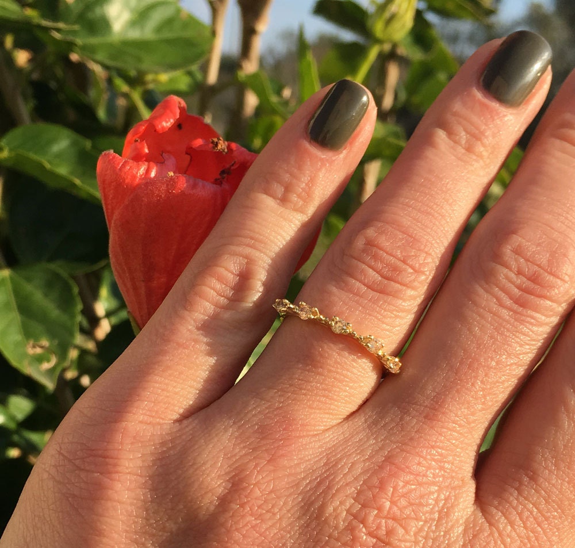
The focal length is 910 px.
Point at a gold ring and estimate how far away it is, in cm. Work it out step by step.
Pixel: (338, 330)
Edges: (278, 299), (401, 363)
Size in pixels = √((401 − 278)² + (363 − 299)²) = 139 px
Real size ≈ 2.2 cm
Distance = focal length × real size ÷ size in pixels = 910 × 2.2 ÷ 139 = 14.4 cm
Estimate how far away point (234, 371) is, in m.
0.148
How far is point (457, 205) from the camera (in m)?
0.149
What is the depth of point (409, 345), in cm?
14.9
